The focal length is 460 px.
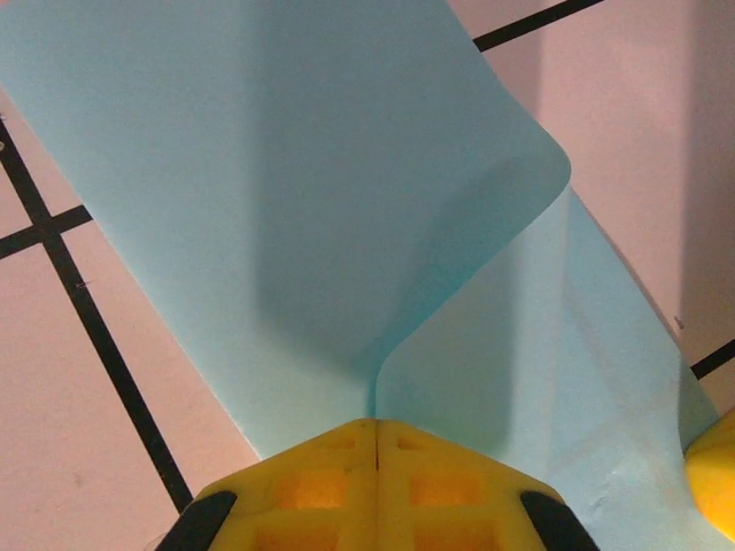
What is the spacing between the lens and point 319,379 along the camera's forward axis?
0.101m

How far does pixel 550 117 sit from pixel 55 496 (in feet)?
0.465

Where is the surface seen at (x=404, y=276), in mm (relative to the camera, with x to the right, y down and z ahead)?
(9, -1, 106)

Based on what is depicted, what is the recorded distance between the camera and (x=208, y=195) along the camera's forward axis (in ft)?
0.331

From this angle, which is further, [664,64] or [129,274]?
[664,64]

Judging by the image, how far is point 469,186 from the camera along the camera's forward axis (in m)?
0.111

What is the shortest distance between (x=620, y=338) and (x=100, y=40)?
0.141m

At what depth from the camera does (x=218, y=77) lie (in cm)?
10.3

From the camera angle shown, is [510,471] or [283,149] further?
[283,149]

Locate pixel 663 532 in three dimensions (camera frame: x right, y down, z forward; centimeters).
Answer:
(7.4, 6.3, 11.1)

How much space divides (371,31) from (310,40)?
0.60 inches

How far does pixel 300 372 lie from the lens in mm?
101

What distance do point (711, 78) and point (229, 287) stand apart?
140 mm

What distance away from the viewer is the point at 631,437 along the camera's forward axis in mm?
112

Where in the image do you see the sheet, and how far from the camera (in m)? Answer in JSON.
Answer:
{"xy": [287, 173], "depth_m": 0.104}

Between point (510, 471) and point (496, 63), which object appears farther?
point (496, 63)

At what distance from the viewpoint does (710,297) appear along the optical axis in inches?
4.67

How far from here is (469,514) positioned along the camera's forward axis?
5.9 cm
